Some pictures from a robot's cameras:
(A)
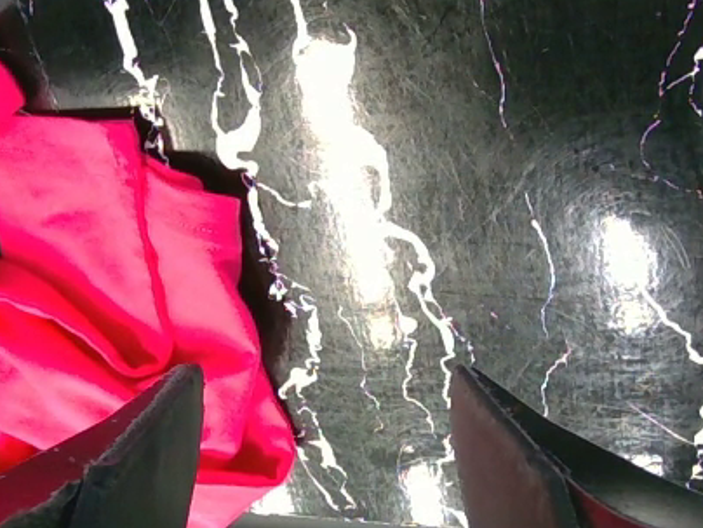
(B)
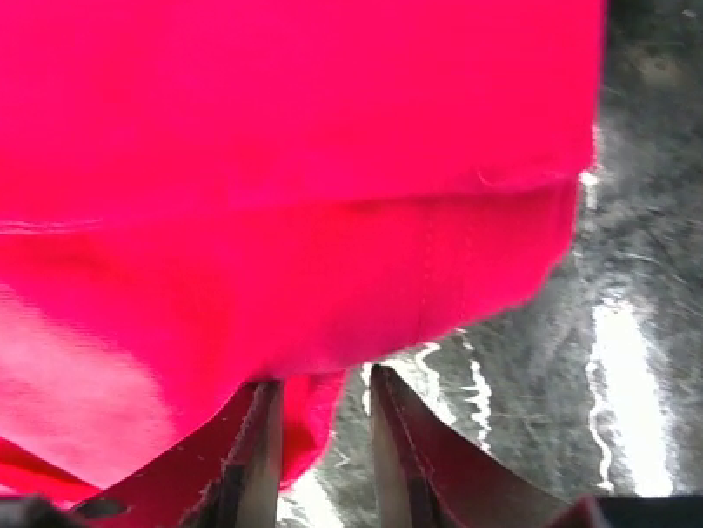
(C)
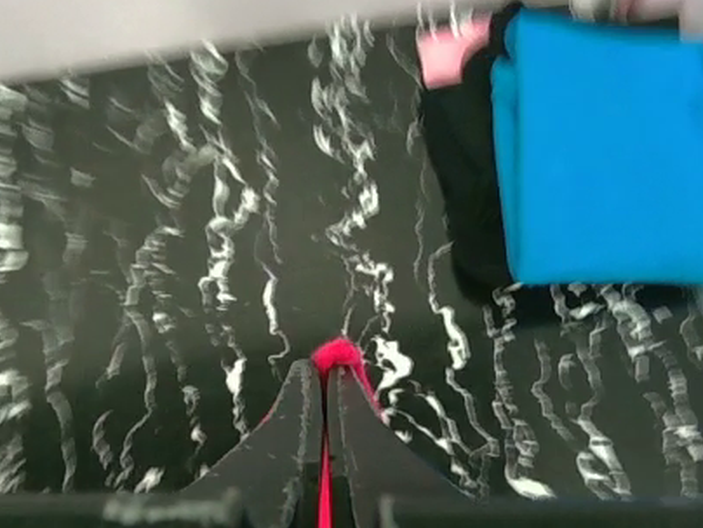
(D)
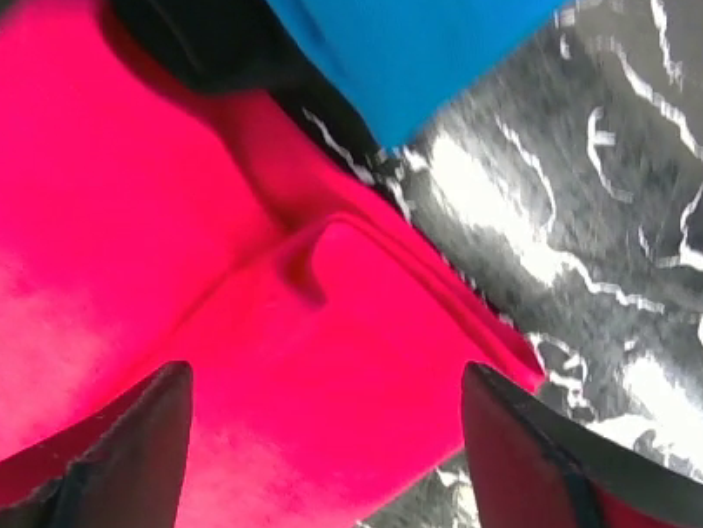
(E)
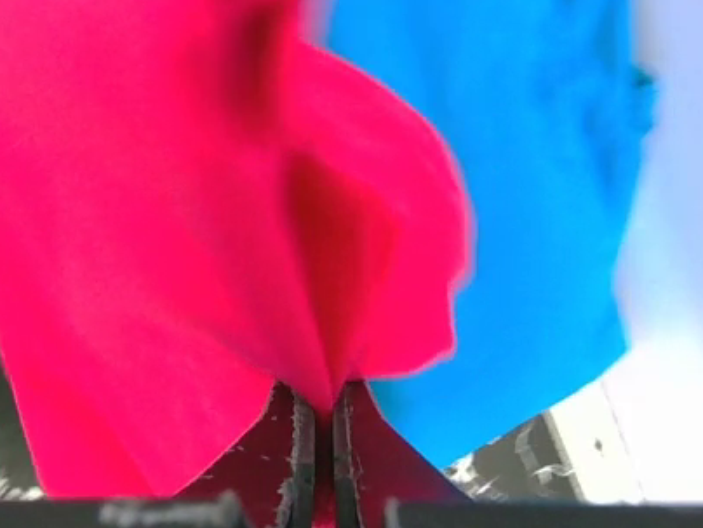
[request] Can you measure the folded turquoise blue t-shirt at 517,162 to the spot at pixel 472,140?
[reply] Around 0.027 m
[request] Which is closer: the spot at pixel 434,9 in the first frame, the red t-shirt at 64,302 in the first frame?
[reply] The spot at pixel 434,9 in the first frame
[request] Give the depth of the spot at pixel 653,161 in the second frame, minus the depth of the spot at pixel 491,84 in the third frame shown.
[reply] -0.449 m
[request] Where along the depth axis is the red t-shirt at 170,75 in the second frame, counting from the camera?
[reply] Around 0.112 m
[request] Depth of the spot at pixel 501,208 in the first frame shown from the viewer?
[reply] Around 0.230 m
